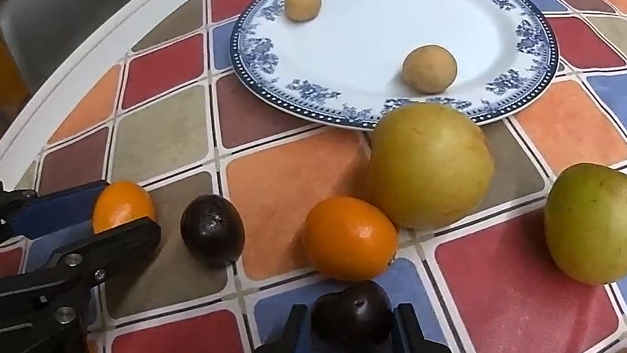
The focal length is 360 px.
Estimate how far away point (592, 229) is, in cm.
10.5
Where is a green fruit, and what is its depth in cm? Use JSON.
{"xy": [601, 222], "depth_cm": 10.3}
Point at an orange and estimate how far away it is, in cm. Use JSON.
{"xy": [121, 204], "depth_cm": 13.8}
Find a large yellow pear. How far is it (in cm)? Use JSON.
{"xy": [429, 166], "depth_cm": 11.8}
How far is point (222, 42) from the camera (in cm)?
23.0
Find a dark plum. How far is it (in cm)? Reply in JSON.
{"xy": [354, 323], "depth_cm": 11.3}
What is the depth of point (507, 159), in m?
0.163
